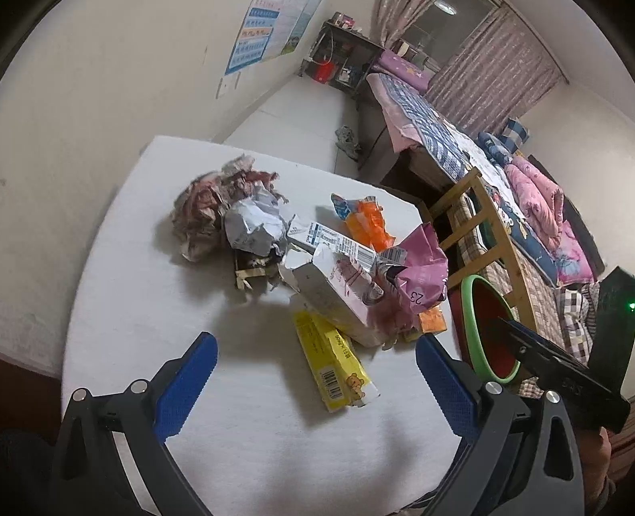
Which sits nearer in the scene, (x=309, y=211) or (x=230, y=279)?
(x=230, y=279)

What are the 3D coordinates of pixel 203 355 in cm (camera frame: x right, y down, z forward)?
(-4.9, 4.2, 9.3)

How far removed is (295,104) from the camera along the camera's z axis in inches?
62.39

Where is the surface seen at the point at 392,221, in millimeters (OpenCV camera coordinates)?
(138, -69, 440)

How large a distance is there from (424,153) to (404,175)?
0.14 metres

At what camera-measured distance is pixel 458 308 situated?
386mm

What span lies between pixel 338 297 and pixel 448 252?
0.81 m

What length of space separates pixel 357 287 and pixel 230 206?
15.0cm

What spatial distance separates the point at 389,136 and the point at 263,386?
1128 millimetres

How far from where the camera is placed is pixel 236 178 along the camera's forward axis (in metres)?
0.27

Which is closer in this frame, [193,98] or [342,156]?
[193,98]

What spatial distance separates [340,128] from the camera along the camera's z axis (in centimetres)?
153.6

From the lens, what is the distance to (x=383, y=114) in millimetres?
1156

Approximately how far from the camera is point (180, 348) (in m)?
0.19

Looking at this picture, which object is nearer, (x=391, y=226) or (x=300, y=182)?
(x=300, y=182)

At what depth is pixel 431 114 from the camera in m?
1.42

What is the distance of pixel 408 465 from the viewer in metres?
0.21

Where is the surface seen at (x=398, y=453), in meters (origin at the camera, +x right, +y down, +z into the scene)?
(0.098, 0.233, 0.216)

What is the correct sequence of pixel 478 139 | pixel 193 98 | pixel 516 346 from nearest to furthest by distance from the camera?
pixel 516 346 < pixel 193 98 < pixel 478 139

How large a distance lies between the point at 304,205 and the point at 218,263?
0.526 feet

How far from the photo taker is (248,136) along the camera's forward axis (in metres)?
1.15

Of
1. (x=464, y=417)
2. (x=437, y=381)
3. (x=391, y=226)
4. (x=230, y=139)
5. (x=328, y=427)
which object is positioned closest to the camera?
(x=464, y=417)

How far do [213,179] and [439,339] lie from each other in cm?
37.8
